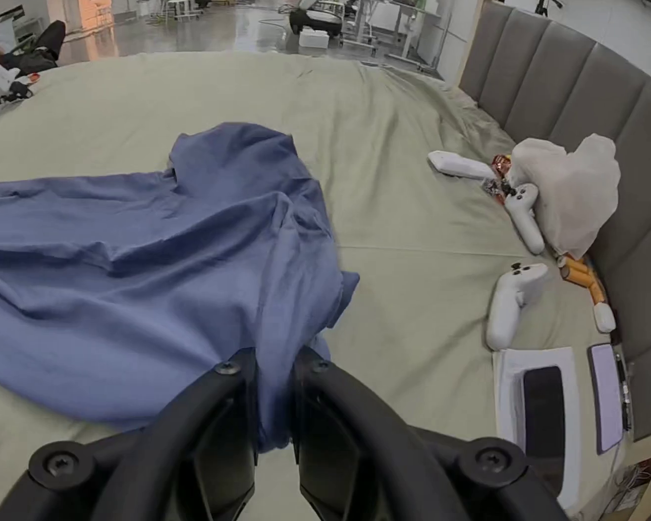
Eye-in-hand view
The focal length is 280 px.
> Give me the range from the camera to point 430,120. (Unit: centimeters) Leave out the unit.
55.1
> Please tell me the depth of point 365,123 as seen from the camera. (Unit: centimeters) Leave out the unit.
48.9
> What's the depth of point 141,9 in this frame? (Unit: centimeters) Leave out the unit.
337.5
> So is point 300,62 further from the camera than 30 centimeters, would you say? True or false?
true
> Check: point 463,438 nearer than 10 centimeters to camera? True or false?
false
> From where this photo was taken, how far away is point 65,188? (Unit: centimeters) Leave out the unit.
25.5
